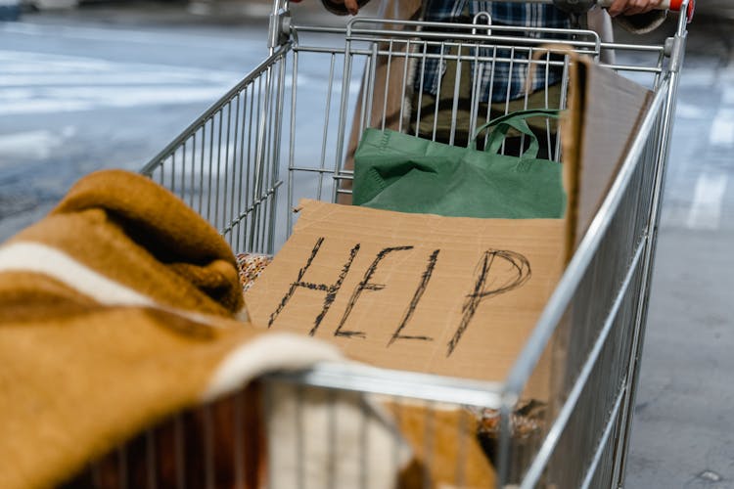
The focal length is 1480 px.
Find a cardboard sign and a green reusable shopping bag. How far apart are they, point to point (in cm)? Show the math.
Cardboard sign: at (413, 286), depth ≈ 226.3 cm
Green reusable shopping bag: at (458, 174), depth ≈ 248.2 cm
Difference in the image plane ≈ 19.9 cm
Depth difference = 248.2 - 226.3 = 21.9 cm
Total distance = √(difference in the image plane² + depth difference²) = √(19.9² + 21.9²) = 29.6 cm
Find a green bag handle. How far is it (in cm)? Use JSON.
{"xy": [516, 125], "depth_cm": 250.4}
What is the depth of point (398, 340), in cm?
216.1
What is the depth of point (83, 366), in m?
1.561
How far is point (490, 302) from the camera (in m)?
2.181
